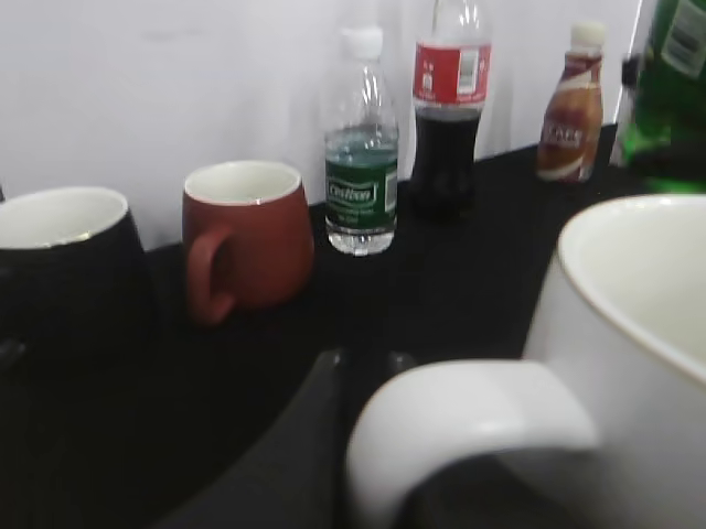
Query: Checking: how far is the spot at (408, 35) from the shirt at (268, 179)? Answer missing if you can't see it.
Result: missing
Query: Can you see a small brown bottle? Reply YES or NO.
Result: YES
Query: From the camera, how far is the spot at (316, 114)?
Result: 51.0 centimetres
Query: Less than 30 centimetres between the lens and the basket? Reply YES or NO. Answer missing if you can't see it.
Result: missing
